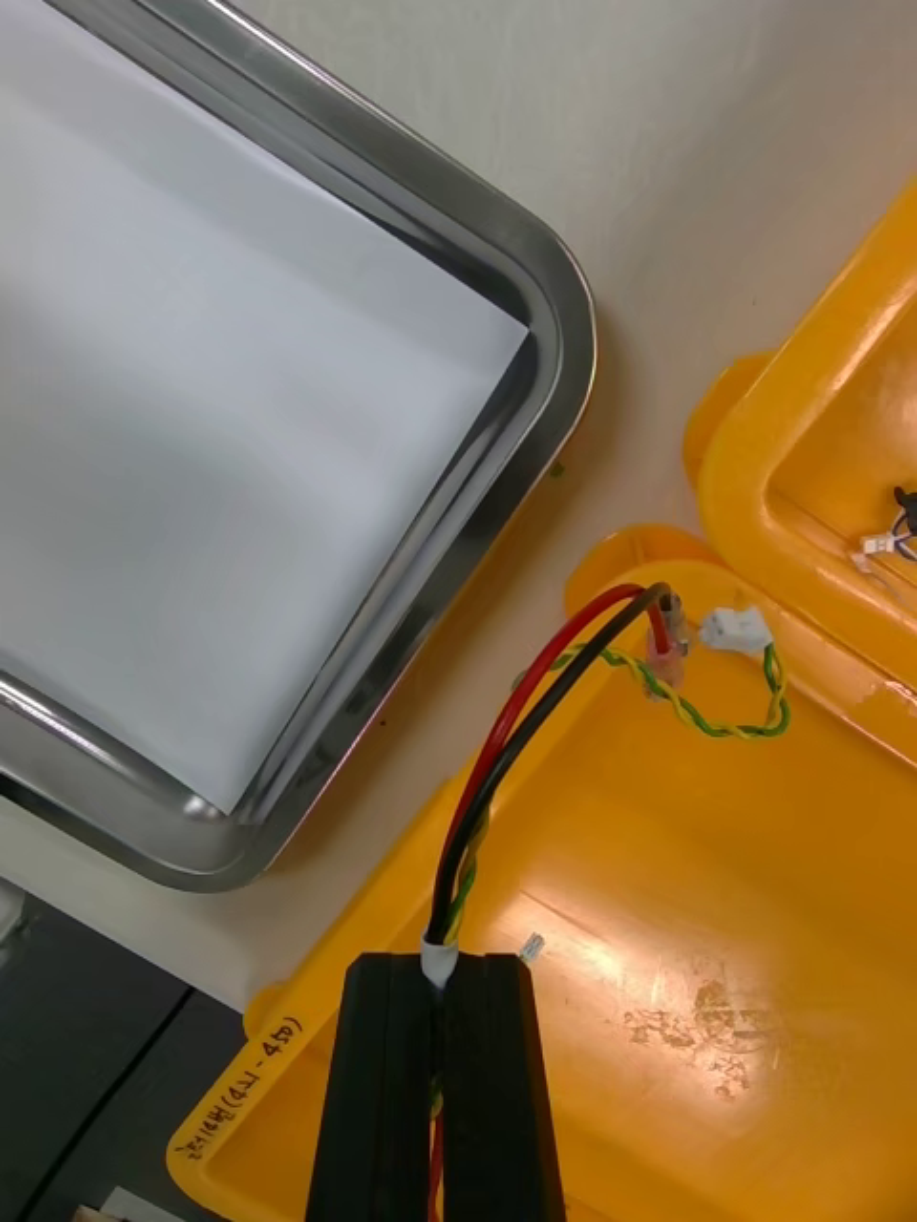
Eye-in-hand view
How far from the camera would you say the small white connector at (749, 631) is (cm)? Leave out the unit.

17.0

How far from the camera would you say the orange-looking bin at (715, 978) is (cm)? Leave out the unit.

29.7

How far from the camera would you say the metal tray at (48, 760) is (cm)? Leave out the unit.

28.0

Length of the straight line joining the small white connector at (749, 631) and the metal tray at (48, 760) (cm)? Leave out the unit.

24.9

